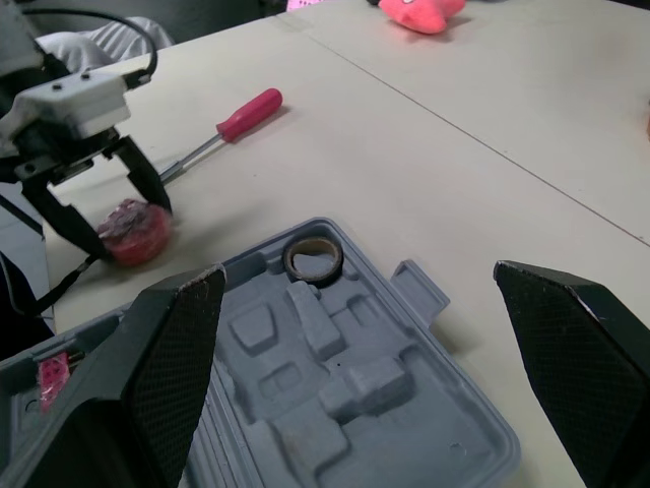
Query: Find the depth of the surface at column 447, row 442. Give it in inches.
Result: about 7.9in
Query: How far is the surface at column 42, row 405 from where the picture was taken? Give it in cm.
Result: about 23.4cm
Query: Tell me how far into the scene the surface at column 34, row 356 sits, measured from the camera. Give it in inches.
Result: about 9.7in
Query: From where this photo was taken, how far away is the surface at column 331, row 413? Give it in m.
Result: about 0.214m
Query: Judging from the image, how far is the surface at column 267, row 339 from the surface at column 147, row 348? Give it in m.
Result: about 0.196m
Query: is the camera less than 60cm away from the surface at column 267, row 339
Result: yes
